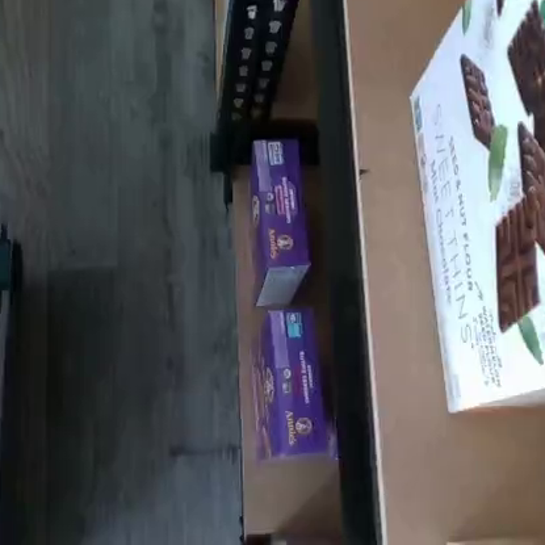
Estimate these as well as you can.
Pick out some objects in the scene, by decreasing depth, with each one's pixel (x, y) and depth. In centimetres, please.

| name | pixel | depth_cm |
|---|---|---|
| purple box | [281, 258] | 78.7 |
| purple box | [290, 416] | 74.1 |

